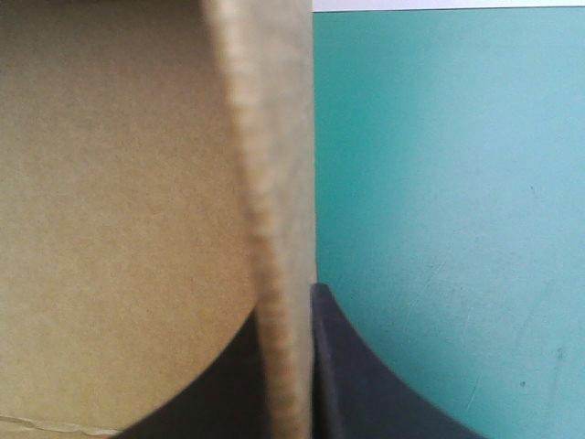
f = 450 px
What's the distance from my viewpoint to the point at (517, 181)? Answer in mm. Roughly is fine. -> 432 millimetres
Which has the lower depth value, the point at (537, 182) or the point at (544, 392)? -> the point at (544, 392)
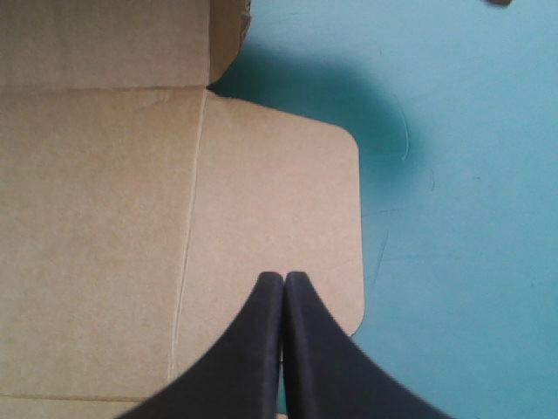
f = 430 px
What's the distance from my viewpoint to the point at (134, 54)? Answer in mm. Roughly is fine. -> 277 millimetres
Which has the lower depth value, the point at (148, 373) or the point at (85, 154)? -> the point at (148, 373)
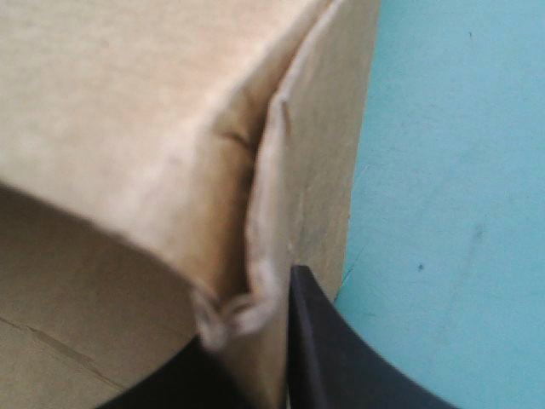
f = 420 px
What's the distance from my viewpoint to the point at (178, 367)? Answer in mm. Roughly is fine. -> 70 millimetres
